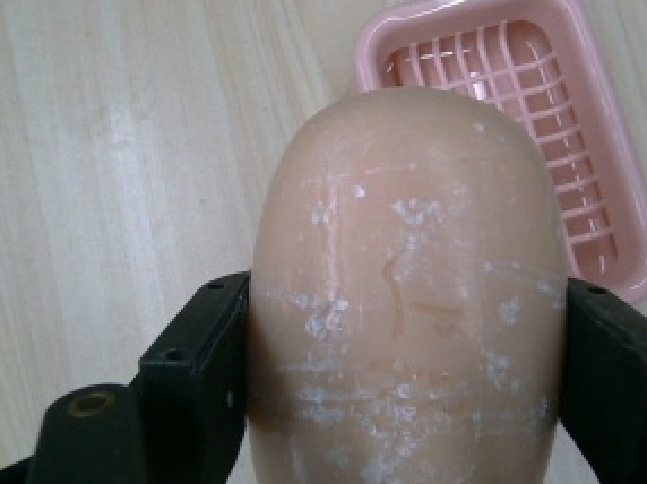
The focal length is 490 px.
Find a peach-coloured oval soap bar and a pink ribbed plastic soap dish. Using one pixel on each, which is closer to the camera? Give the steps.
Peach-coloured oval soap bar: at (408, 281), depth ≈ 7.2 cm
Pink ribbed plastic soap dish: at (505, 50), depth ≈ 18.1 cm
Comparison: 7.2 < 18.1
Answer: peach-coloured oval soap bar
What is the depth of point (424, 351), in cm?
7.1
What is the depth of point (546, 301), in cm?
7.9
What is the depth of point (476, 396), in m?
0.07
